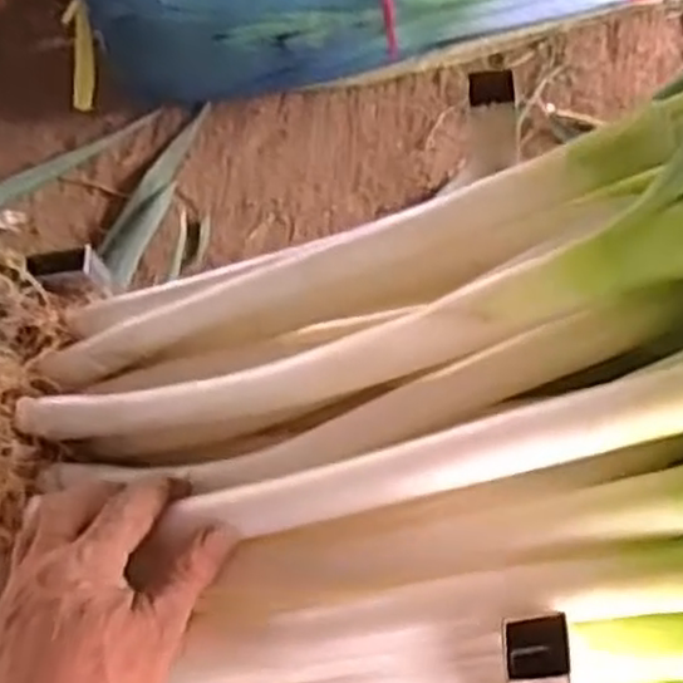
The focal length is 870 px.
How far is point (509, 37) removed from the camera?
1.094m

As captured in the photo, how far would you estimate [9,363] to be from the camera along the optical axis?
533 millimetres

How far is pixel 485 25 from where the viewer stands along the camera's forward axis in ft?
3.555

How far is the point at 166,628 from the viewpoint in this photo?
380mm

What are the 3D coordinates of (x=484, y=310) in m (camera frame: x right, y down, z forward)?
(0.063, -0.012, 0.376)

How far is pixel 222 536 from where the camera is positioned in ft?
1.310

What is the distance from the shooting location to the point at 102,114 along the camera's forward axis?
45.58 inches

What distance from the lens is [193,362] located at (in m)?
0.525

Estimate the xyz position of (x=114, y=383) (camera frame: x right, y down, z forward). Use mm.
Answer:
(-124, 28, 529)

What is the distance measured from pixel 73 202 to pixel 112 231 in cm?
8.5

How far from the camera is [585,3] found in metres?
1.068

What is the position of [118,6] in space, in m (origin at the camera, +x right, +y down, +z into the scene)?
(-0.204, -0.316, 0.966)

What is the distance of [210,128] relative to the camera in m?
1.143
